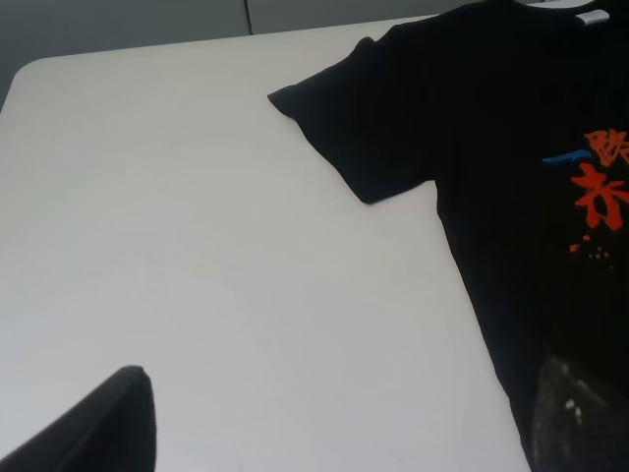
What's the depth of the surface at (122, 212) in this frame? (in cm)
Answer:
52.3 cm.
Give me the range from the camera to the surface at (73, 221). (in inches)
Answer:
20.4 in.
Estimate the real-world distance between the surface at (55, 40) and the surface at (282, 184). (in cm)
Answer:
42.7 cm.
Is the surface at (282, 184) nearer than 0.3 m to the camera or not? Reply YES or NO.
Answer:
NO.
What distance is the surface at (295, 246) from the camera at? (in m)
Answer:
0.493 m.
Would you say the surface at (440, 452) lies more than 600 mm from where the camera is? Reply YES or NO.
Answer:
NO.
